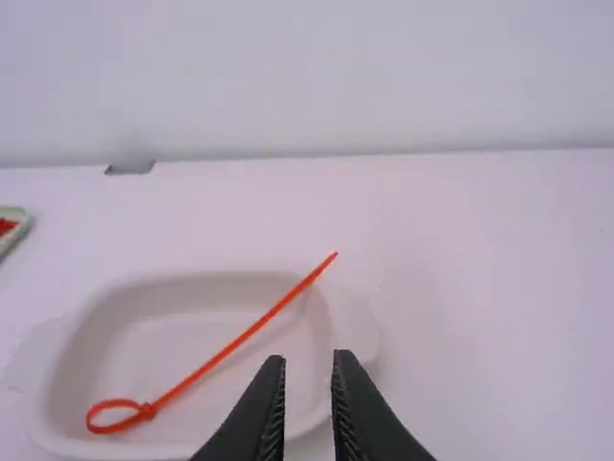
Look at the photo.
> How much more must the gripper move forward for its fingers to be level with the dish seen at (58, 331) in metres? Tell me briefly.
Around 0.131m forward.
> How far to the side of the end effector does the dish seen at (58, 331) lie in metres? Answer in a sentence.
My estimate is 0.174m left.
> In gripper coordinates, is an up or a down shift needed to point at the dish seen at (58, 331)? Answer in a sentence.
The gripper should go down.
